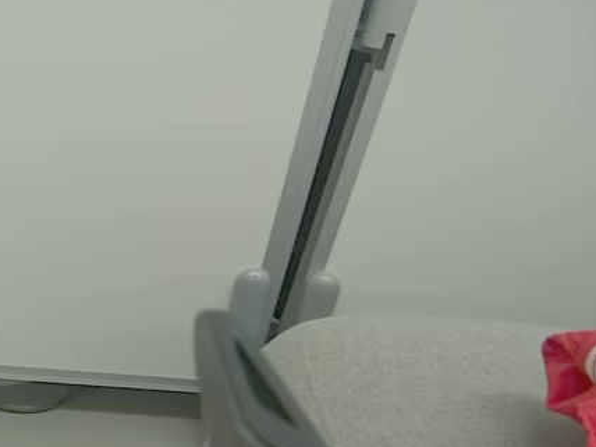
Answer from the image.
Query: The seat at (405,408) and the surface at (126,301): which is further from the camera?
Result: The surface at (126,301)
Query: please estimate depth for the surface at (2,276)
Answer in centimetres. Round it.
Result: Roughly 69 cm
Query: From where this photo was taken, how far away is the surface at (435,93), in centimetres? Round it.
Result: Roughly 74 cm
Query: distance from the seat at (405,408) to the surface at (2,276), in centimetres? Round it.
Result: Roughly 46 cm
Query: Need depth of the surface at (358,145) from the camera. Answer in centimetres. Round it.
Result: Roughly 75 cm
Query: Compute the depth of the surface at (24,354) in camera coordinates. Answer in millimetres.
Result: Roughly 745 mm
